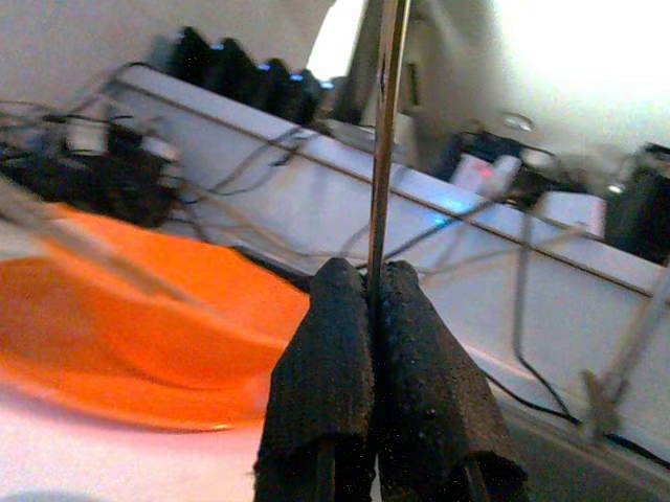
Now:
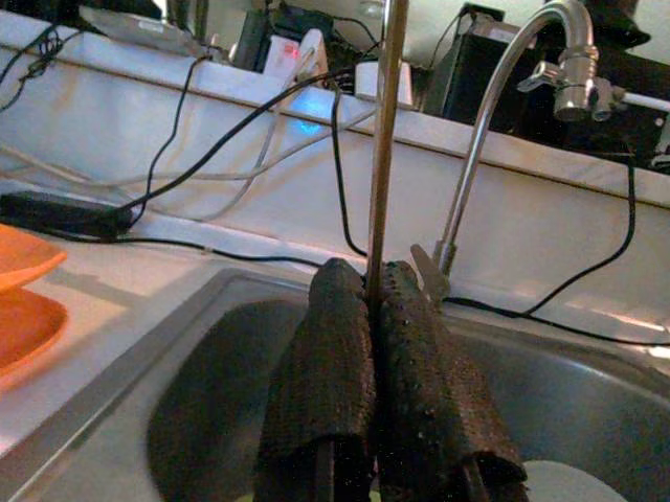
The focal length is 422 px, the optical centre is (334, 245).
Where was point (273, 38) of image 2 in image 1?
[464, 155]
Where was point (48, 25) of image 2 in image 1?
[296, 127]
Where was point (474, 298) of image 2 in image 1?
[641, 444]
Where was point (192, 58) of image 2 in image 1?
[401, 165]
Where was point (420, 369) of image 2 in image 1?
on the gripper
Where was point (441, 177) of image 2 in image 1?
[619, 309]
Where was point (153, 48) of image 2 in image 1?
[369, 153]
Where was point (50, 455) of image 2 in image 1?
hidden
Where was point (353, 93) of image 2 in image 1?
[539, 216]
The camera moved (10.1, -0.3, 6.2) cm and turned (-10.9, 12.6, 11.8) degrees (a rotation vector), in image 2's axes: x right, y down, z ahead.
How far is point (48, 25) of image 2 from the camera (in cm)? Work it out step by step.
Same point in image 1: (296, 127)
Lens distortion: small
Without the rotation = (296, 127) rotated by (10.9, -12.6, -11.8) degrees = (156, 48)
Shift in x = 156 − 48 = 108 px
Pixels from centre = 156 − 334 = -178 px
Depth = (focal length × move right − pixels from centre × move ahead) ÷ shift = (422 × 10.1 − (-178) × 6.2) ÷ 108 = (4262.2 − (-1103.6)) ÷ 108 = 5365.8 ÷ 108 = 49.7 cm
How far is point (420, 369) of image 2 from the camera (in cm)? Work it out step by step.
Same point in image 1: it moves with the camera, so can't triangulate
Estimated depth ≈ 6.4 cm
